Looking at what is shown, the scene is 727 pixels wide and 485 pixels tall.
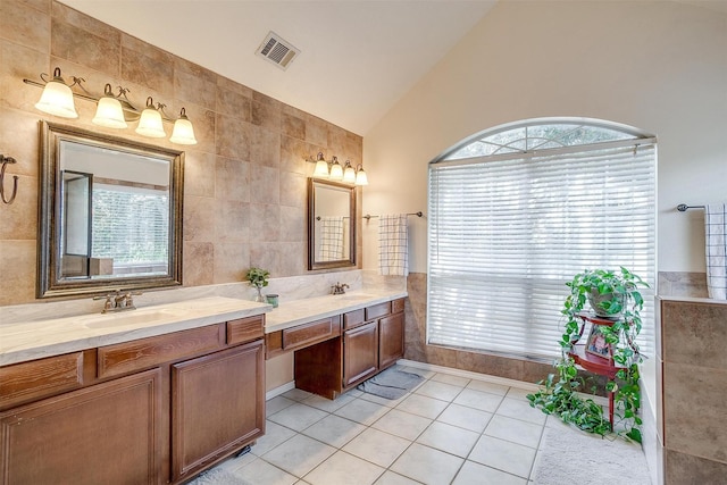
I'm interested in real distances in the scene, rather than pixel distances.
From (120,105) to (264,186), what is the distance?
1.15 metres

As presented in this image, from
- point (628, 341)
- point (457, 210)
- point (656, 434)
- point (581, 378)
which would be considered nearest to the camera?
point (656, 434)

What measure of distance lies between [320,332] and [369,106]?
8.05 feet

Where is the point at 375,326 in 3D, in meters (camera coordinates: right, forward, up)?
(0.12, 3.31, -0.81)

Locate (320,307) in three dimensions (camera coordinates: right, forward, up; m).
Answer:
(-0.36, 2.91, -0.55)

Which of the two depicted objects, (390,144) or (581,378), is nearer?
(581,378)

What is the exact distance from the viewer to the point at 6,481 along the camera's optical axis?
4.31ft

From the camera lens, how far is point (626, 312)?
242cm

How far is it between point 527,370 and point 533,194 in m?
1.66

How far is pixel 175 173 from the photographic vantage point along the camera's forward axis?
2377 mm

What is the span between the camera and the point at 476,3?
123 inches

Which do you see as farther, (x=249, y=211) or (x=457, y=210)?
(x=457, y=210)

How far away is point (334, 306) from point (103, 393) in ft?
5.54

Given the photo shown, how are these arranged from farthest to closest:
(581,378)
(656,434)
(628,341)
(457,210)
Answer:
(457,210), (581,378), (628,341), (656,434)

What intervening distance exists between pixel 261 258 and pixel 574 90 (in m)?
3.07

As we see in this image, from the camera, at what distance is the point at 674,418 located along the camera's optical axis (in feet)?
5.03

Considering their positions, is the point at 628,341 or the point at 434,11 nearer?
the point at 628,341

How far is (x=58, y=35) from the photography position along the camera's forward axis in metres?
1.89

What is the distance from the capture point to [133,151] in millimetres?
2186

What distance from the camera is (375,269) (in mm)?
3994

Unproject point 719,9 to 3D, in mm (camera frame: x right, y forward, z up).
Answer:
(2598, 2506, 1699)

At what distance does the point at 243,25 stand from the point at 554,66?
262 cm

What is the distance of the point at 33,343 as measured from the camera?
140 centimetres
